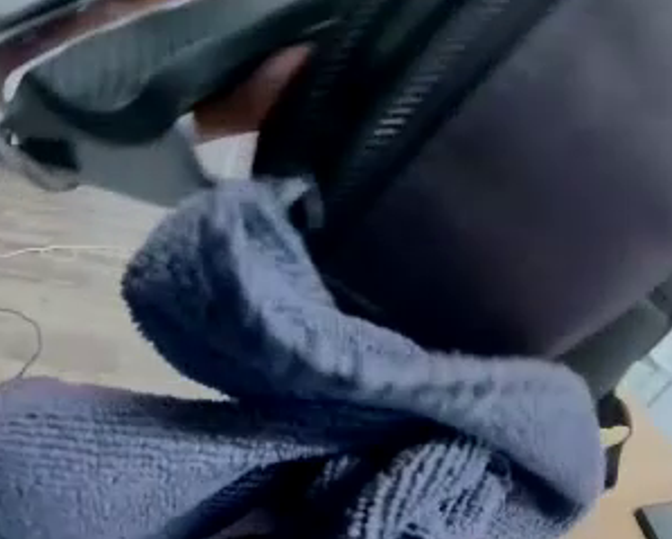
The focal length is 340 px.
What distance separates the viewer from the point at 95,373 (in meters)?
0.935

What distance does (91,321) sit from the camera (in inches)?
44.42

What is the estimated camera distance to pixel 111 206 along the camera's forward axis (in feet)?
6.820

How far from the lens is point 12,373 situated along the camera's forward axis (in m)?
0.774

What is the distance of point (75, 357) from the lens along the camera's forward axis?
94.8 centimetres

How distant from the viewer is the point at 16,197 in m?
1.723

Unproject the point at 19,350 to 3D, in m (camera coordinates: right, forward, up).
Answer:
(-1.056, 0.854, -0.203)

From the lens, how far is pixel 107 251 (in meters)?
1.590

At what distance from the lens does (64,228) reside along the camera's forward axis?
161.8cm

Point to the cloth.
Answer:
(337,452)
